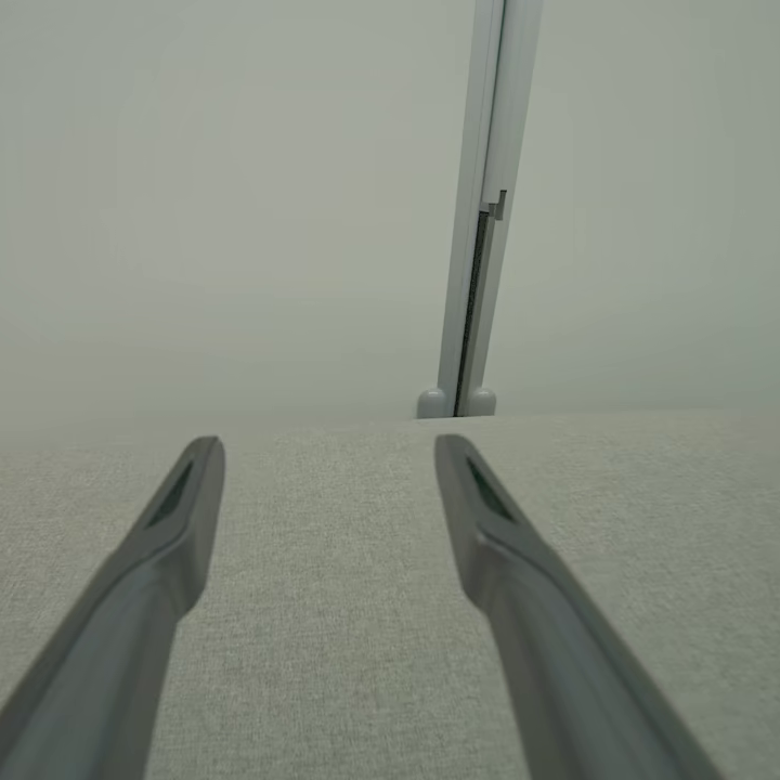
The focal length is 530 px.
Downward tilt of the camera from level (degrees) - 23 degrees
